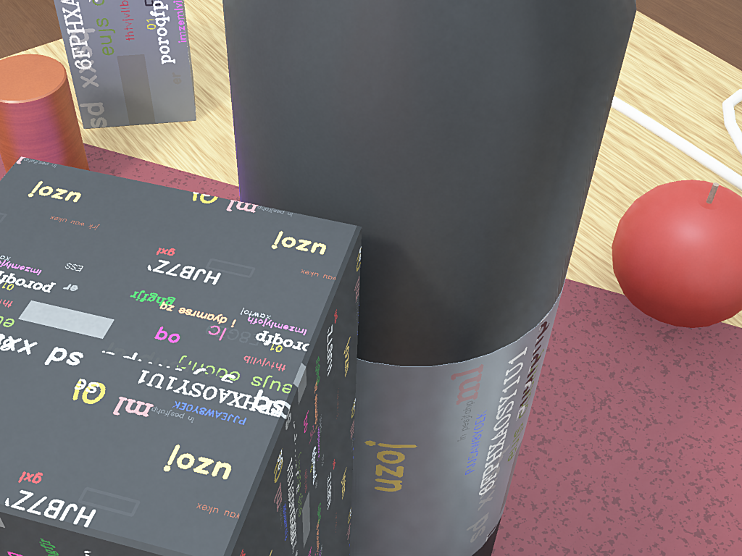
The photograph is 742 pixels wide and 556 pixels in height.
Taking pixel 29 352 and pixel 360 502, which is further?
pixel 360 502

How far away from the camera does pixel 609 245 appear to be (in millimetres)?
486

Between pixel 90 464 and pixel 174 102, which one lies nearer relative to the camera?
pixel 90 464

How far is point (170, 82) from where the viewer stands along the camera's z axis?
20.63 inches

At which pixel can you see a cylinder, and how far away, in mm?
(38, 113), 444 mm

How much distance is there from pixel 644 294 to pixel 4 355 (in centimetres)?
32.0

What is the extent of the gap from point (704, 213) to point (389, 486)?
0.217m

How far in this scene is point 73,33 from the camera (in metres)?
0.493

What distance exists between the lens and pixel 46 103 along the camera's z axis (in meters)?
0.443

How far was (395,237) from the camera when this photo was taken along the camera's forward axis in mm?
195

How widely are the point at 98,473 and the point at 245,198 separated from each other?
95 mm

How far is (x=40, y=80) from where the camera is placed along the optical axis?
1.470 feet

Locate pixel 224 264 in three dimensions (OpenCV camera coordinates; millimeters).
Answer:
(-27, -2, 174)

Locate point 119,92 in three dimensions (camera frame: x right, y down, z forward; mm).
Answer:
(-140, -104, 523)

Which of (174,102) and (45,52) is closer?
(174,102)

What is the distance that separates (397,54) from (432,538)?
17.3 cm

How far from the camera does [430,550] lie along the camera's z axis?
0.296m

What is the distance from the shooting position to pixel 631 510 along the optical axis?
37.6 cm
